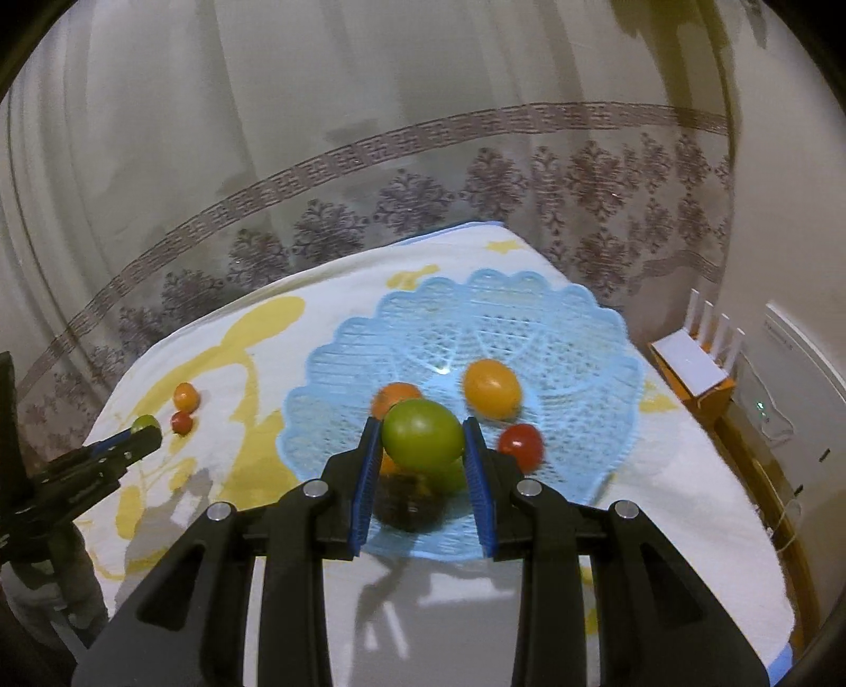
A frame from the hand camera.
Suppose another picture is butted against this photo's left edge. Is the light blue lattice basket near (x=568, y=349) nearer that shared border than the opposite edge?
no
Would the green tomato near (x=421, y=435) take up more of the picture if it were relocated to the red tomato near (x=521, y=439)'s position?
no
